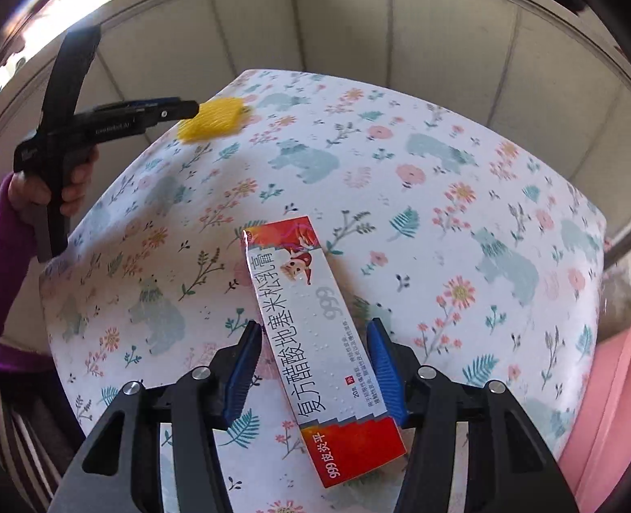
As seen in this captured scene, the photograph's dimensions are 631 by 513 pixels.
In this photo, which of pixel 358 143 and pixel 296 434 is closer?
pixel 296 434

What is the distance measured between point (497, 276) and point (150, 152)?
1.199 ft

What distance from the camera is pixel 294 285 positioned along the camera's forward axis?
0.122 metres

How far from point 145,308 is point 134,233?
80mm

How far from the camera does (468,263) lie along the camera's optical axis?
0.462ft

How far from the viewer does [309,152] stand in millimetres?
199

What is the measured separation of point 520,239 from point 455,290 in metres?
0.079

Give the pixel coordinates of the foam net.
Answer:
(212, 119)

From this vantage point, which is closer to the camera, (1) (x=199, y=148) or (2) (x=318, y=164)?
(2) (x=318, y=164)

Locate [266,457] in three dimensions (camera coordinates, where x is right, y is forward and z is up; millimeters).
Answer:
(-26, 100, -108)

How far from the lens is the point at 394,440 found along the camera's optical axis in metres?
0.084

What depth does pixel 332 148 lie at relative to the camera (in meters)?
0.198

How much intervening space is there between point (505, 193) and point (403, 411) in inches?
7.59

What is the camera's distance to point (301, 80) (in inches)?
10.12

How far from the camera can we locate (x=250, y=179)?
192 millimetres

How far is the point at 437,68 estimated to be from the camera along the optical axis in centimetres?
57.9

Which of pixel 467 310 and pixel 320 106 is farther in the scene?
pixel 320 106

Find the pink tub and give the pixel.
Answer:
(608,398)

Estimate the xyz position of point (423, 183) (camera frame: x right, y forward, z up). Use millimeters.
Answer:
(82, 172, 56)

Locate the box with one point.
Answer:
[313, 317]
